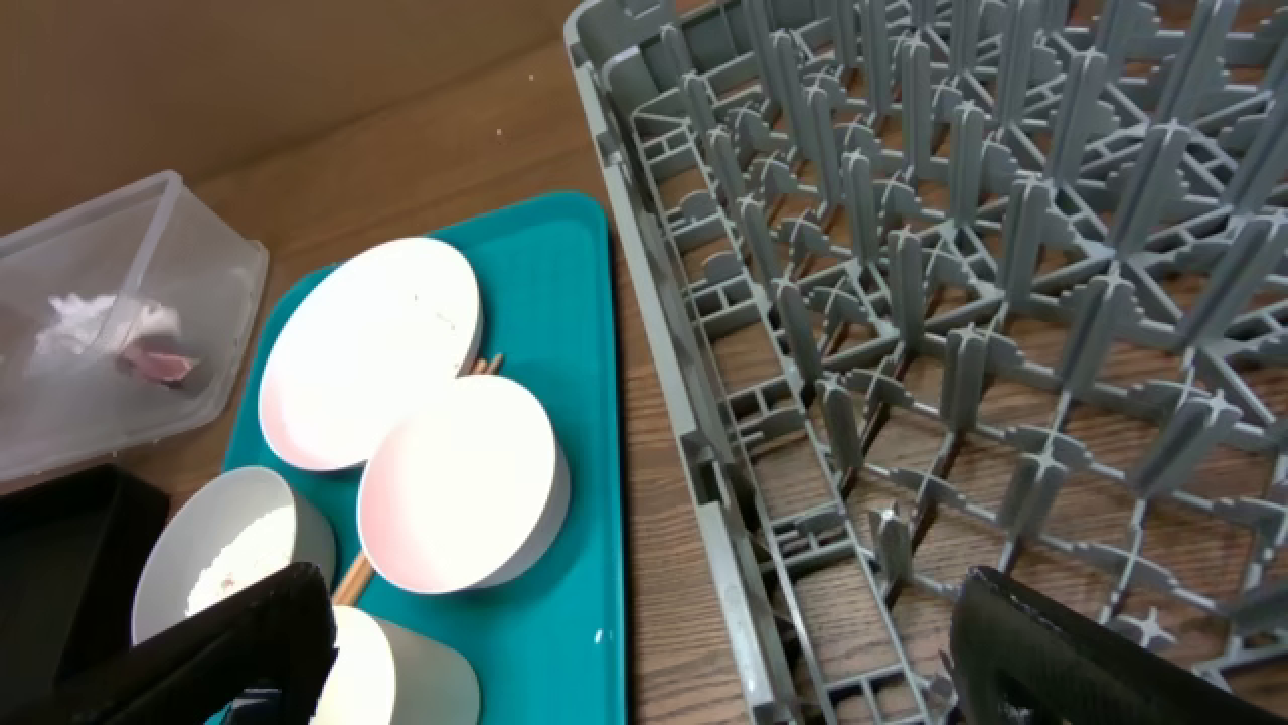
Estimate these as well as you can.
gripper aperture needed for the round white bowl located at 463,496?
11.6 cm.
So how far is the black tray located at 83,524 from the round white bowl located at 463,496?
36.5 cm.
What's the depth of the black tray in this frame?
51.1 cm.
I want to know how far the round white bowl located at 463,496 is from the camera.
37.9 cm.
